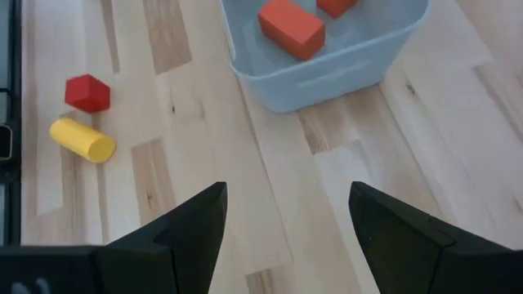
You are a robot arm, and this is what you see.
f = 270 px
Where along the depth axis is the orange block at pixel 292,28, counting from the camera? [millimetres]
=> 237 mm
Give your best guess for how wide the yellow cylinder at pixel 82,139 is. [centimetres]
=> 2.9 cm
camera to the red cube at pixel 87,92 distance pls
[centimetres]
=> 27.1 cm
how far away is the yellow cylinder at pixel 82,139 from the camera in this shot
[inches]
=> 10.1 in
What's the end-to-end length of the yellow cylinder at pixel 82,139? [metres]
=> 0.065 m
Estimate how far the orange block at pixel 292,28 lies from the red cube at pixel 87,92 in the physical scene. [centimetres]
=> 21.6 cm
